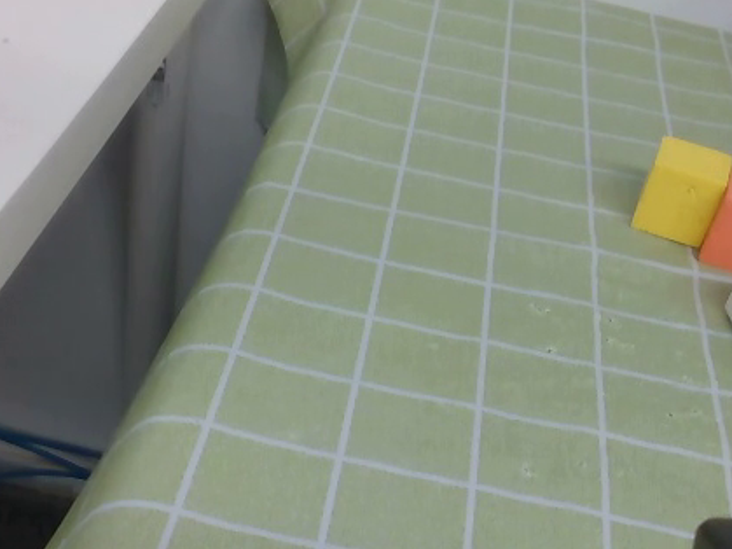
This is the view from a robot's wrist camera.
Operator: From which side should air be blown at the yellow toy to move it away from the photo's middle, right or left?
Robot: Left
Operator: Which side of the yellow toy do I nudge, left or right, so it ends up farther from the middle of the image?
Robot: Left
